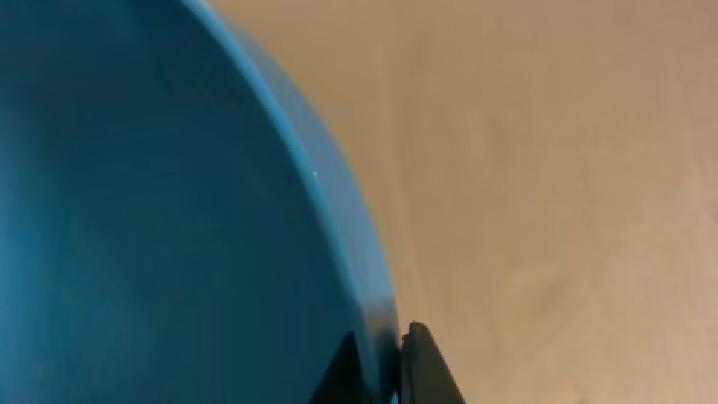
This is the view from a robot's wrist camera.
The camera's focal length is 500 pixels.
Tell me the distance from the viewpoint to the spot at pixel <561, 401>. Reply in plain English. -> The distance between the lens and the spot at pixel <561, 401> is 12.9 inches.
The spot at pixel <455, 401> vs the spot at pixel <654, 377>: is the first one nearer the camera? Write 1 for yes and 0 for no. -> 1
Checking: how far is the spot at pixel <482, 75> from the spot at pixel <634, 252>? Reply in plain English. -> Straight-line distance, the spot at pixel <482, 75> to the spot at pixel <634, 252>: 5.7 inches.
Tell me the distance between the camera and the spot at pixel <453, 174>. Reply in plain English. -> Along the camera's viewing axis, the spot at pixel <453, 174> is 13.4 inches out.
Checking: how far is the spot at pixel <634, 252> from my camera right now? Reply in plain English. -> The scene depth at the spot at pixel <634, 252> is 11.6 inches.
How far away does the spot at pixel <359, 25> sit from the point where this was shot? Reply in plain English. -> The image puts the spot at pixel <359, 25> at a depth of 14.2 inches.
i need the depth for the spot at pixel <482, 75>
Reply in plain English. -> From where the picture was taken, the spot at pixel <482, 75> is about 12.8 inches away.
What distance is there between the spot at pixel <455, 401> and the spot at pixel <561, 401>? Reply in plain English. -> As the crow flies, the spot at pixel <455, 401> to the spot at pixel <561, 401> is 12.0 inches.
